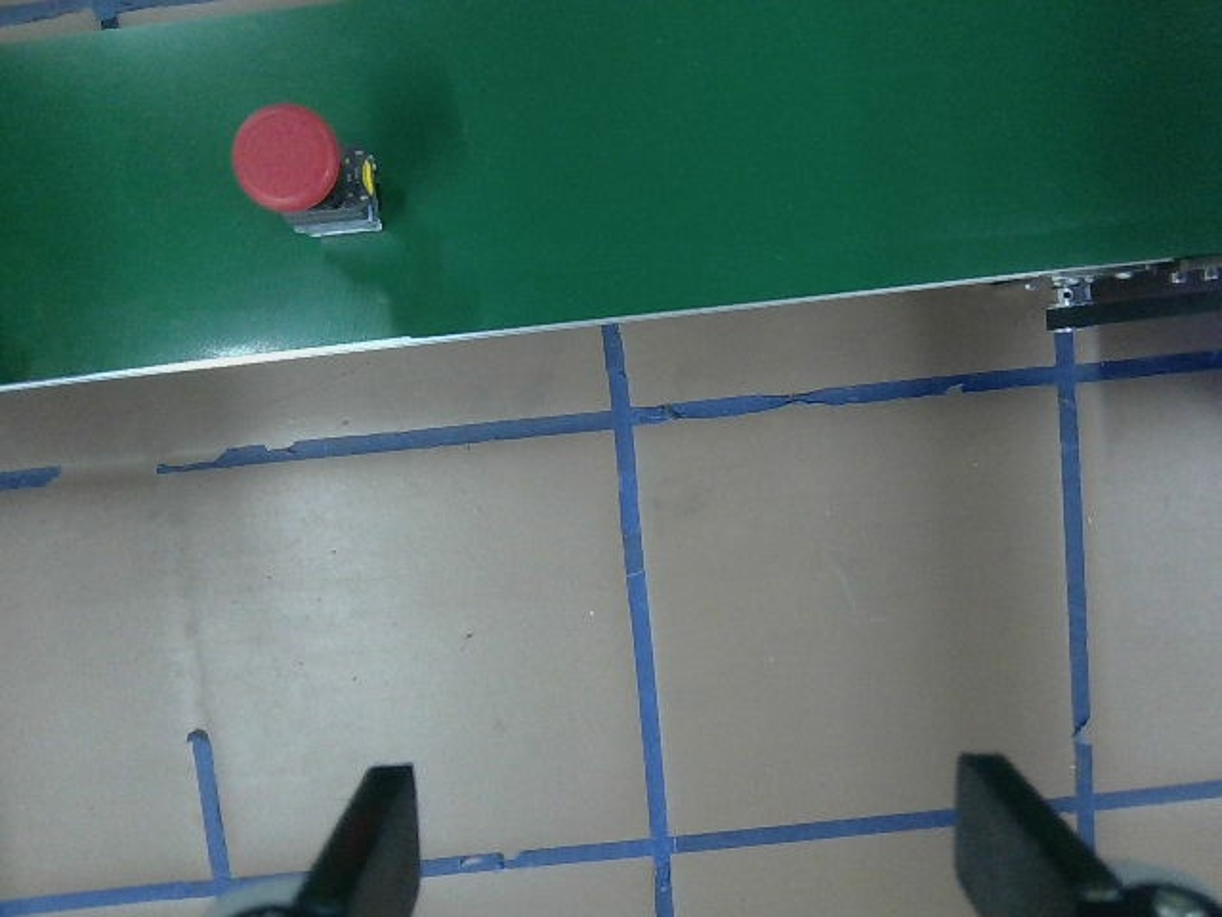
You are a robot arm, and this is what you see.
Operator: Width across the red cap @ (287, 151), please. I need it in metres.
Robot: 0.039 metres wide.
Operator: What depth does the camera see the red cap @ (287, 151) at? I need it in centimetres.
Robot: Around 33.6 centimetres.
